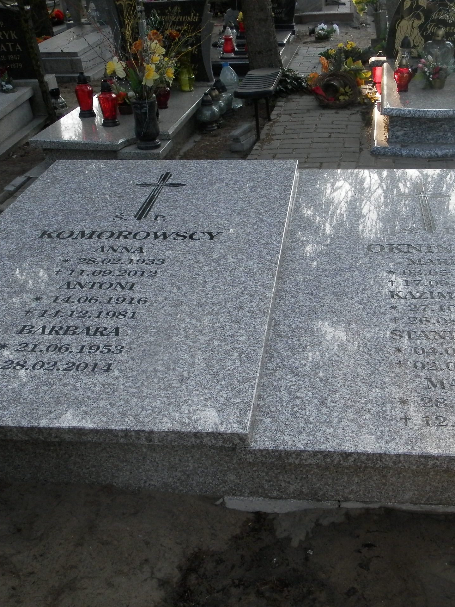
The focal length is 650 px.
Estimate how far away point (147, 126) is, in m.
3.64
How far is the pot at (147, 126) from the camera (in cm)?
371.3
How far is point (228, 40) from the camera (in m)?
5.63
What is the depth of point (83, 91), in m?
4.12
